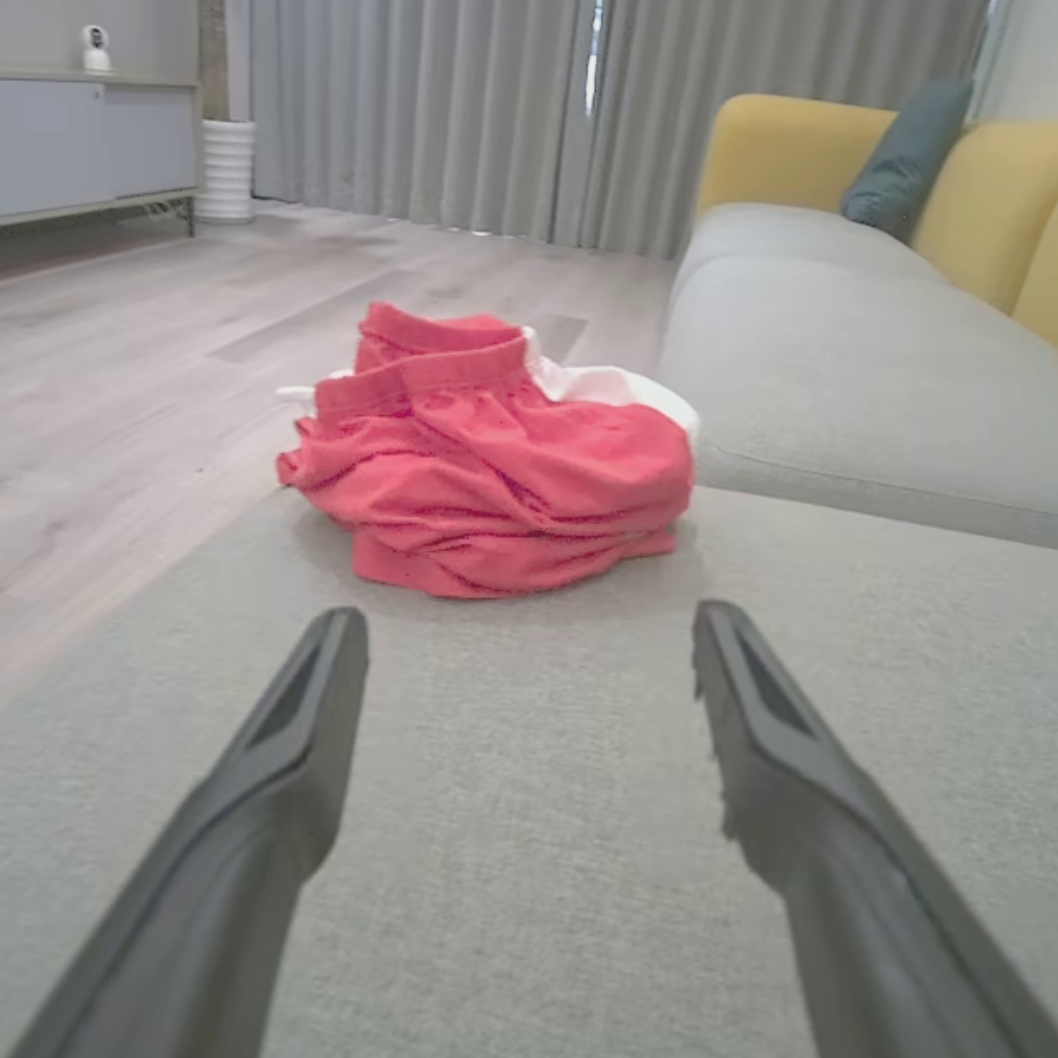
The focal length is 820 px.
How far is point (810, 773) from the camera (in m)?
0.075
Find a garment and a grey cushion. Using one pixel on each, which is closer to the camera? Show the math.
Garment: pixel (499, 486), depth ≈ 35.4 cm
Grey cushion: pixel (887, 402), depth ≈ 75.8 cm
Depths: 35.4 < 75.8
Closer to the camera: garment
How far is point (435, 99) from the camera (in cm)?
361.8
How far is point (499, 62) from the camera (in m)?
3.504
